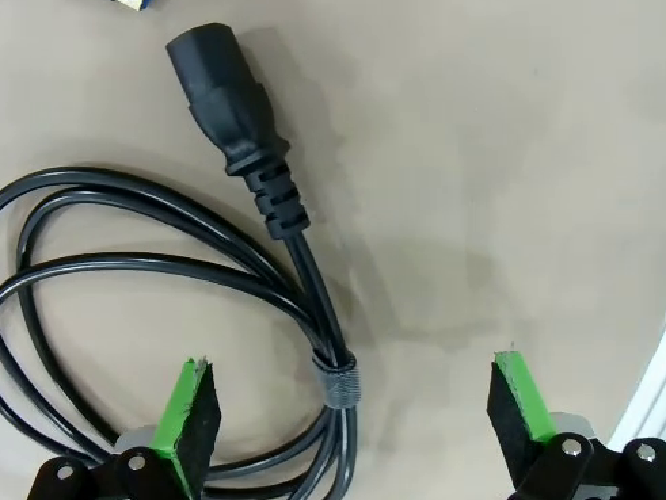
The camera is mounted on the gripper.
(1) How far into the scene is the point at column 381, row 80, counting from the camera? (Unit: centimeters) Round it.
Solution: 14
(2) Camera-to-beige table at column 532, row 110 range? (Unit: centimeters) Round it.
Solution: 14
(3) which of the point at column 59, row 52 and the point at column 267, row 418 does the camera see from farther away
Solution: point at column 267, row 418
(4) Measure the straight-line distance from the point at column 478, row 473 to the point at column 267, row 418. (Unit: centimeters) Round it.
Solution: 9
